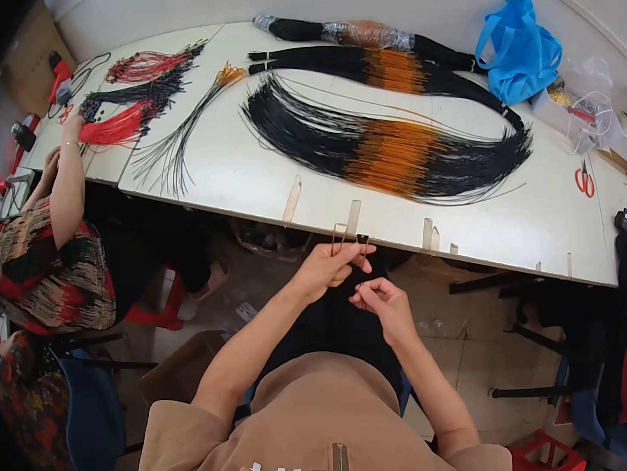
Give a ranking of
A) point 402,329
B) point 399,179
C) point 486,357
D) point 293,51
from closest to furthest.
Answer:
point 402,329 → point 399,179 → point 293,51 → point 486,357

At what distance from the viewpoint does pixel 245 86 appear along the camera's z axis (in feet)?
1.719

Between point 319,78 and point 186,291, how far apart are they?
1.004 metres

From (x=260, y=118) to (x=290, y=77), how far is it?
0.433ft

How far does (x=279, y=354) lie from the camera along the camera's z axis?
0.564m

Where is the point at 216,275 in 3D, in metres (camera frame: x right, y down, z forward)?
(-0.441, 0.174, 1.140)

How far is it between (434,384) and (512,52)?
2.481 ft

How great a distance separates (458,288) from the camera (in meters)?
1.094

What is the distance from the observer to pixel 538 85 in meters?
0.433

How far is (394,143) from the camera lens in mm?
450

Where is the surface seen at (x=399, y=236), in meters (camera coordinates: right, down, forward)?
(0.137, 0.001, 0.411)

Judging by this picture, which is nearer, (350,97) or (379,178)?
(379,178)

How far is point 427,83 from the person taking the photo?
492 mm

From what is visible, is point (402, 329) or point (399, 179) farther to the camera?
point (399, 179)

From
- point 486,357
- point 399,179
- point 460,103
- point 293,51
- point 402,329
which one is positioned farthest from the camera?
point 486,357

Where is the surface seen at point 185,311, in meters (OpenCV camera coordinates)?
(-0.595, 0.330, 1.074)

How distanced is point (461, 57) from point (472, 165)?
1.129 feet

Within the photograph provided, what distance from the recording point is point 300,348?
582 millimetres

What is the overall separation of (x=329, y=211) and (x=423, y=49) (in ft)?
1.557

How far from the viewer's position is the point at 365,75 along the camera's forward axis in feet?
1.665

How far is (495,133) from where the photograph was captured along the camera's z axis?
467 millimetres

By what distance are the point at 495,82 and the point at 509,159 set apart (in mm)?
224

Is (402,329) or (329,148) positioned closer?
(402,329)
